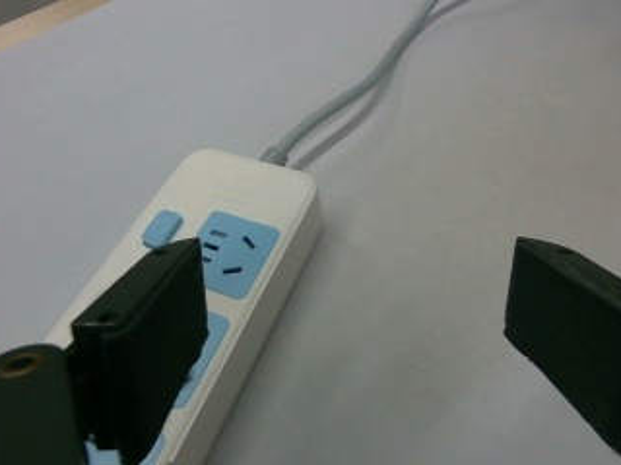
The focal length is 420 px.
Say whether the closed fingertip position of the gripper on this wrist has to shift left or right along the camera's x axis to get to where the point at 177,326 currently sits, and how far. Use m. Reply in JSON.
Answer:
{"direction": "left", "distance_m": 0.041}

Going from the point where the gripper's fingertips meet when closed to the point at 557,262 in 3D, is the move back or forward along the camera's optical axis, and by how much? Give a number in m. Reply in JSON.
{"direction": "back", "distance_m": 0.032}

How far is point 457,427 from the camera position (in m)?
0.149

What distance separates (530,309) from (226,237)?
0.402ft

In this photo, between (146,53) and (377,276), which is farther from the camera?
(146,53)

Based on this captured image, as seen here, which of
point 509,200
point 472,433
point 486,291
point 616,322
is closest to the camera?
point 616,322

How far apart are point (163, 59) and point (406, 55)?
17.8cm

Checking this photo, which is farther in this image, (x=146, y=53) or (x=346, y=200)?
(x=146, y=53)

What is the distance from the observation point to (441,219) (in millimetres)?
202

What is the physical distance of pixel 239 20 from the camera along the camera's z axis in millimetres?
335

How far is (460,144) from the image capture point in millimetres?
229

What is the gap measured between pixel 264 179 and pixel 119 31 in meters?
0.251

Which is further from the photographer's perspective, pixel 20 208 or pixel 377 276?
pixel 20 208

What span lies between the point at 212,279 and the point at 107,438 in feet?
0.317

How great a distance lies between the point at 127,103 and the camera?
0.948 ft

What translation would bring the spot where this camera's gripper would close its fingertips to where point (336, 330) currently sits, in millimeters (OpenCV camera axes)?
(-3, 35, 65)

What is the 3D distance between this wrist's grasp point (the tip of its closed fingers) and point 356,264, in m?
0.083

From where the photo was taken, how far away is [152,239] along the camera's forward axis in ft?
0.590

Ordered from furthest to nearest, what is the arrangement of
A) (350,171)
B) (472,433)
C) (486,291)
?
1. (350,171)
2. (486,291)
3. (472,433)

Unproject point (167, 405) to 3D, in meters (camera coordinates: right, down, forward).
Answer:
(-0.027, 0.033, 0.081)

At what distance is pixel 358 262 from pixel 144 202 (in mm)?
124

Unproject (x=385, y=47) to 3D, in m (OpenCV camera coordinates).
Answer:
(0.052, -0.129, 0.290)

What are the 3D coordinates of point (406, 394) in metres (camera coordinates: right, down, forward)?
(0.037, 0.061, 0.158)

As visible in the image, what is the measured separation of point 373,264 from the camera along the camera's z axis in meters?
0.194

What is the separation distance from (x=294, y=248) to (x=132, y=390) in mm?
113

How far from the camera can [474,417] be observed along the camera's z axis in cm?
15.0

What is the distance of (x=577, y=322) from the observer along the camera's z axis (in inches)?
2.92
